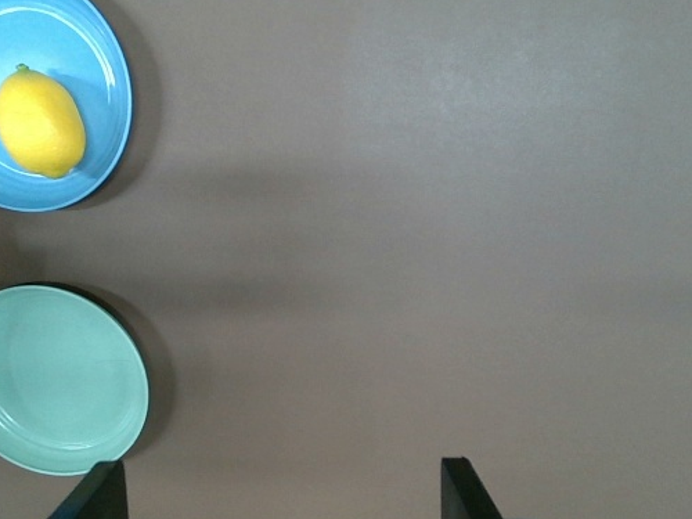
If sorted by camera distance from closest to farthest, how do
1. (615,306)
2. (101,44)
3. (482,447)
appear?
(101,44) < (615,306) < (482,447)

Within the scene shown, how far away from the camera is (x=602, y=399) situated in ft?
1.66

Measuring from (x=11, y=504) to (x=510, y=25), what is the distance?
0.68 m

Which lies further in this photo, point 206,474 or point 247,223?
point 206,474

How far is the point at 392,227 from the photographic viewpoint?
47.5 centimetres

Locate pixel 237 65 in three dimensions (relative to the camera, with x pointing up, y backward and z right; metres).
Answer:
(0.162, -0.447, -0.091)

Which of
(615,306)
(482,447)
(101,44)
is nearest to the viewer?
(101,44)

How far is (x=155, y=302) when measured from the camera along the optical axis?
49.6 centimetres

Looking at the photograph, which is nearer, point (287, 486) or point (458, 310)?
point (458, 310)

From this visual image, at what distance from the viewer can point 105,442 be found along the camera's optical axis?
0.52 meters

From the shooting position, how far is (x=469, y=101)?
450 millimetres

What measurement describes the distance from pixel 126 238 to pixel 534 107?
1.226 ft

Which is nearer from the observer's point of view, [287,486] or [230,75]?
[230,75]

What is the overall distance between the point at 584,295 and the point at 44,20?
52.1 cm

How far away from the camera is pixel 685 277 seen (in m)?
0.48

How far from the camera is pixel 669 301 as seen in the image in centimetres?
48.3

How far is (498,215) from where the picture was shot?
470 mm

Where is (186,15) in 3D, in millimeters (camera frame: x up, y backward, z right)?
(202, -439, -133)

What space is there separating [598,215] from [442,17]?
212 millimetres

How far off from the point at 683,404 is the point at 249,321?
41.0 cm

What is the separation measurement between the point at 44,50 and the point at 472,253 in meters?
0.41

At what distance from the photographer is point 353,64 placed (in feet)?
1.46

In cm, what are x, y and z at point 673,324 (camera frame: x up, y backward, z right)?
(-5.8, -48.8, 29.2)
